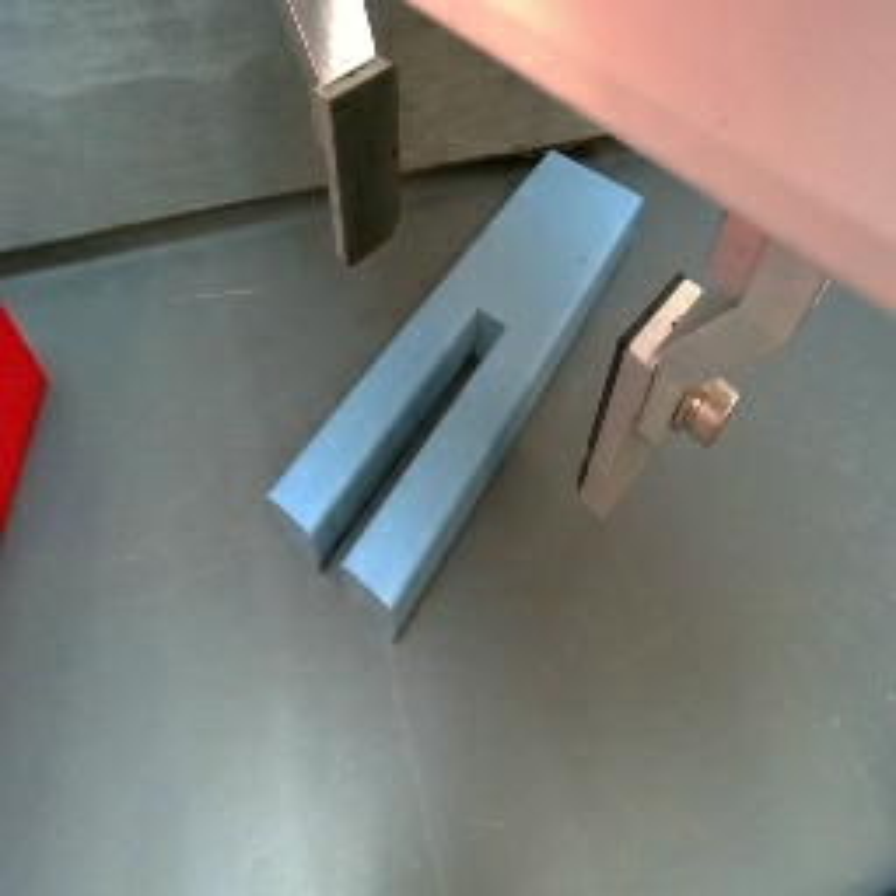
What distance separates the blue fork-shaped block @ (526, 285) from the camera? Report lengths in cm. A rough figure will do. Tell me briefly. It's 18 cm away.
